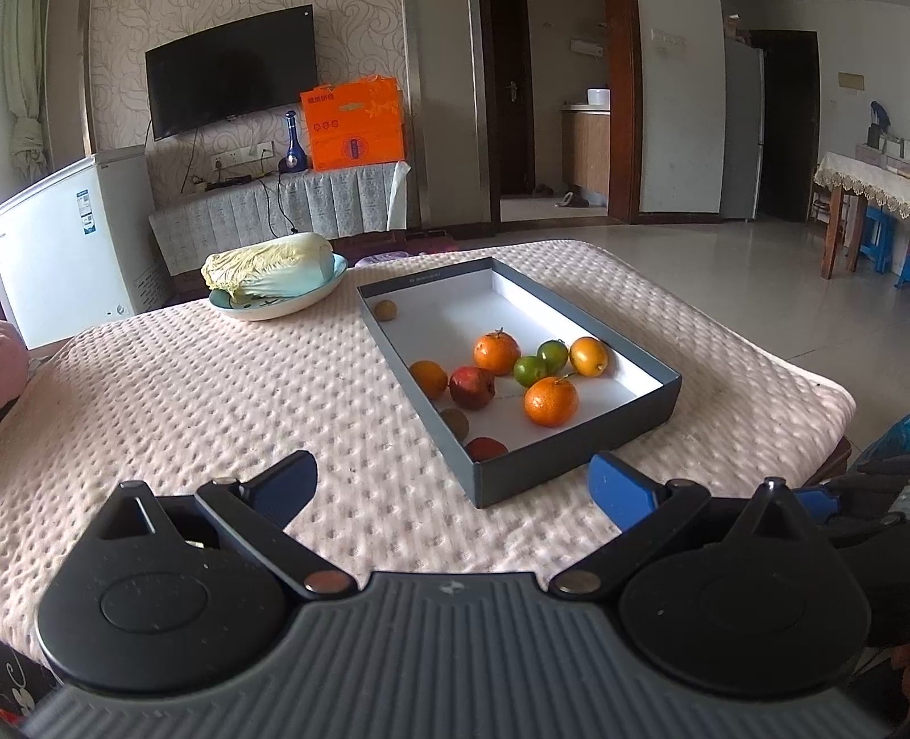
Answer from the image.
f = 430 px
Tell me how wide the red fruit at x=472, y=386 is. Approx. 3.5 cm
Quick one: depth of the cabbage at x=292, y=265? Approx. 50.7 cm
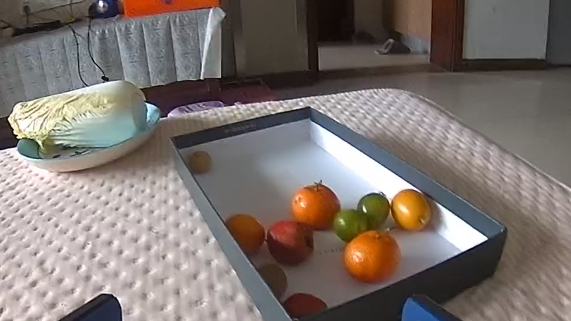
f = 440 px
Quick one: depth of the red fruit at x=289, y=240? Approx. 31.7 cm
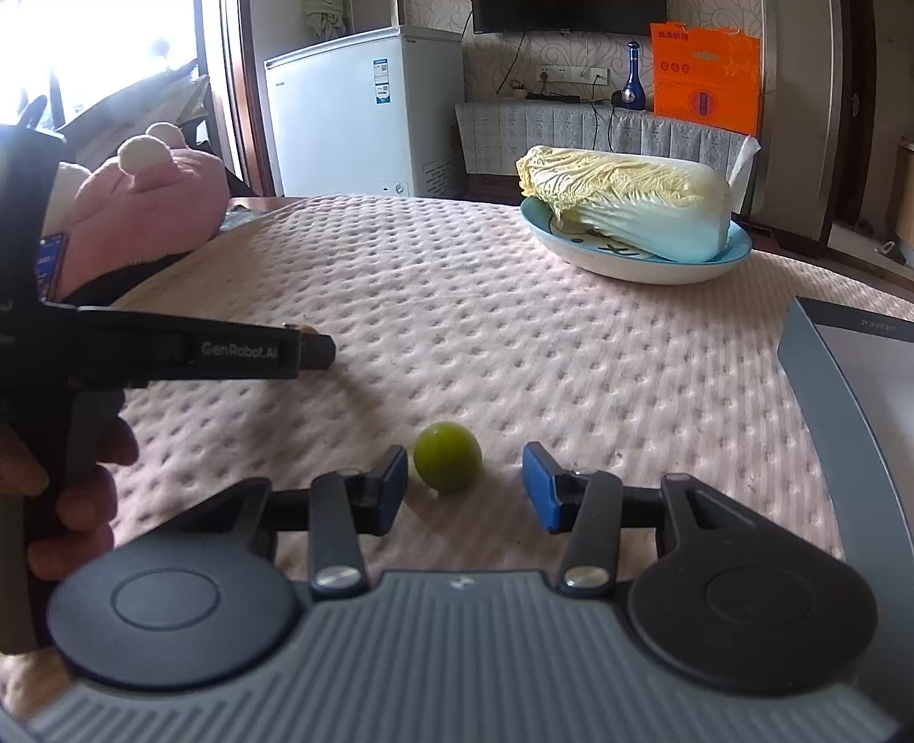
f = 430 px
Quick one: depth of the green fruit at x=445, y=455? Approx. 15.1 cm
